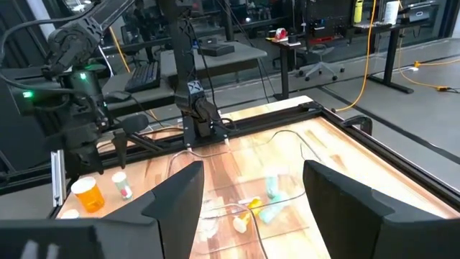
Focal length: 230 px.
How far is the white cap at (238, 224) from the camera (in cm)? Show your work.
Physical span ≈ 2.9 cm
Endpoints: (233, 219), (245, 231)
Span in pixels = √((245 − 233)² + (231 − 219)²) = 17 px
Depth = focal length × physical span / span in pixels = 230 × 2.9 / 17 = 39.2 cm
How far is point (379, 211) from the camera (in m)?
0.061
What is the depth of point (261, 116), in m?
0.765
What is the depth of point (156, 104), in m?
0.973
